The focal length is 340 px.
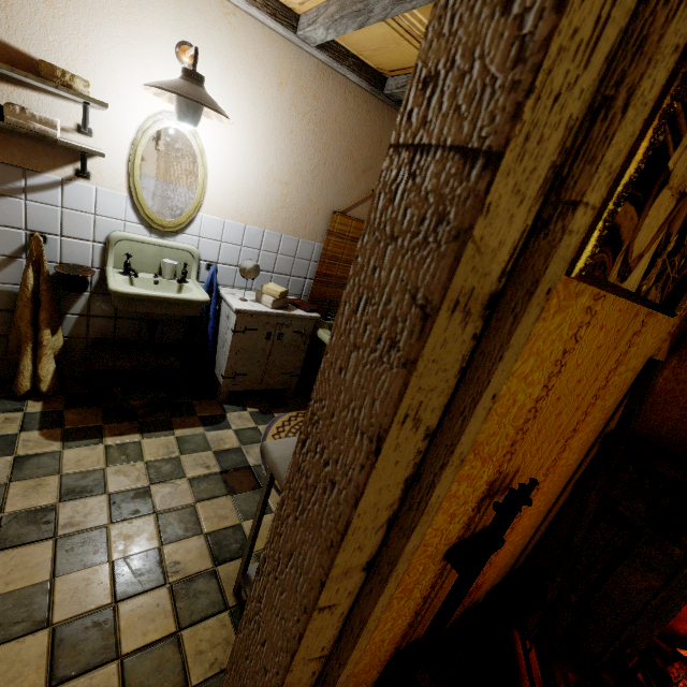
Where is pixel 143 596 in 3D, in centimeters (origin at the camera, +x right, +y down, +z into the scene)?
(-89, 112, 152)

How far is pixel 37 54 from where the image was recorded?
1.89 metres

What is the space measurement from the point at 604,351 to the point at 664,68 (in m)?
0.80

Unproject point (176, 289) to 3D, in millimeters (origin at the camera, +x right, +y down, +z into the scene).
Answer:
(-1285, -417, 2645)

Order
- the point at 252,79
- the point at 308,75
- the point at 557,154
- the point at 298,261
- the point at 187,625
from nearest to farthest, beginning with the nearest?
the point at 557,154 < the point at 187,625 < the point at 252,79 < the point at 308,75 < the point at 298,261

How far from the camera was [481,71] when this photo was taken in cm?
45

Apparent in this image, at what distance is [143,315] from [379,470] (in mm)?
2378

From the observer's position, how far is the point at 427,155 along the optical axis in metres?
0.51

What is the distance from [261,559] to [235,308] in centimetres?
202

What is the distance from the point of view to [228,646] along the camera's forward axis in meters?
1.45

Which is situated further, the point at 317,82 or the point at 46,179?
the point at 317,82

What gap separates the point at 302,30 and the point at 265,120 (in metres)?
0.61

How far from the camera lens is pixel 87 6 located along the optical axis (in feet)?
6.27

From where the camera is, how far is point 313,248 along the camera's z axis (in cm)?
336

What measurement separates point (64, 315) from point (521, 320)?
302 cm

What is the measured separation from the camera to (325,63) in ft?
8.82

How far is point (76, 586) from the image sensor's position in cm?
148

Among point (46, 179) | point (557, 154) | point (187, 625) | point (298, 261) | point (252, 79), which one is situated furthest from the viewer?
point (298, 261)

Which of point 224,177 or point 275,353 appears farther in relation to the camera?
point 275,353

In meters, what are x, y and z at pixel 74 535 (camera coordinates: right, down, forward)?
(-1.30, 0.93, 1.67)

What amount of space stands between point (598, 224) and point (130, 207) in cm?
276

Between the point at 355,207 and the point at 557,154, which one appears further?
the point at 355,207

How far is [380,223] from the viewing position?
1.93 feet
